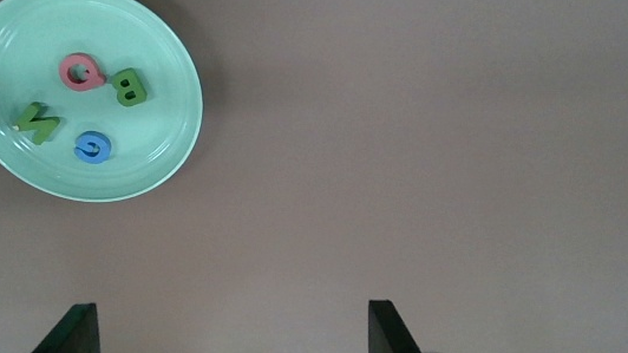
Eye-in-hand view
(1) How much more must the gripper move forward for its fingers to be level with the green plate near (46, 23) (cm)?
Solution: Approx. 23 centimetres
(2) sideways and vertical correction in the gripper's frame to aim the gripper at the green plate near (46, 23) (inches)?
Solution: 7 inches left, 5 inches up
